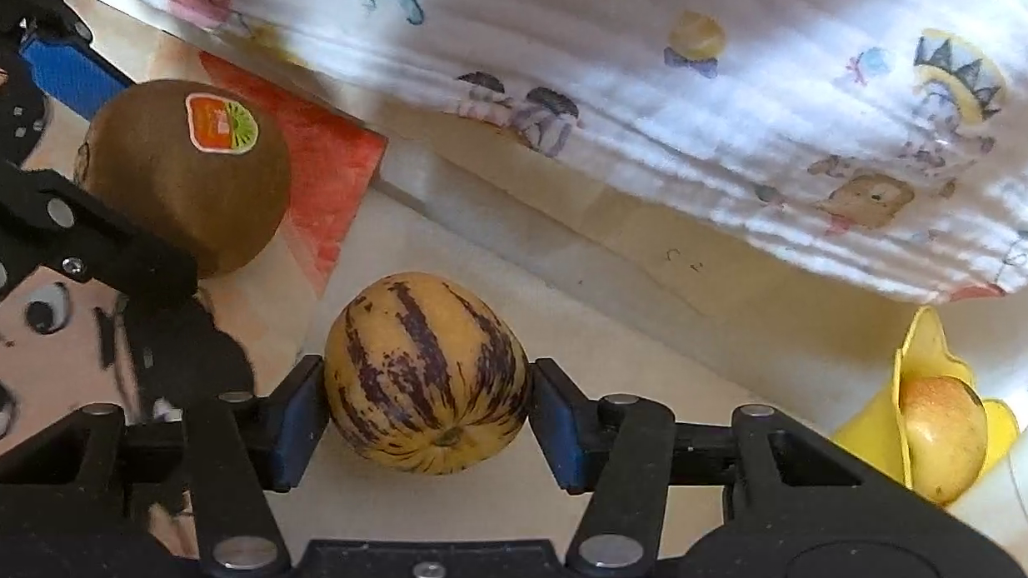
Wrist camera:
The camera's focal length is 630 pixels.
Grasp planning: width of the striped fruit at (429, 386) (cm)? Just the number.
Answer:
4.2
Depth check: which is nearer the camera, the kiwi or the striped fruit at (429, 386)?
Answer:
striped fruit
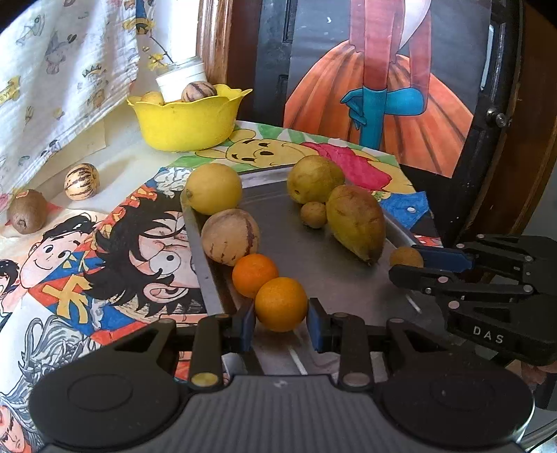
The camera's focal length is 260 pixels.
Grasp planning: width of the small orange at (281, 301) (cm)? Just the number.
Answer:
3.1
Depth check: which is nearer the camera, the striped fruit at (82, 181) or the yellow bowl?
Answer:
striped fruit
